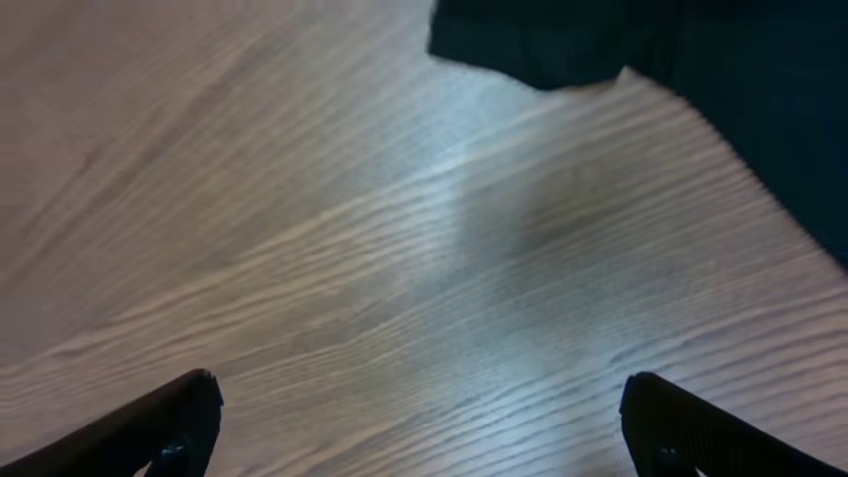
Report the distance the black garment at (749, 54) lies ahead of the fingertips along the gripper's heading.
174mm

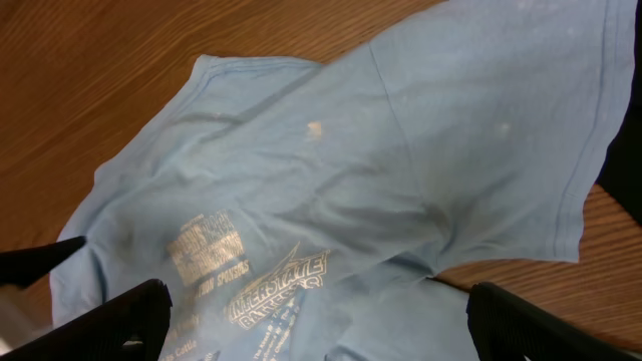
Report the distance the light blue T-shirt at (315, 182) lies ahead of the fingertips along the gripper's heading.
195mm

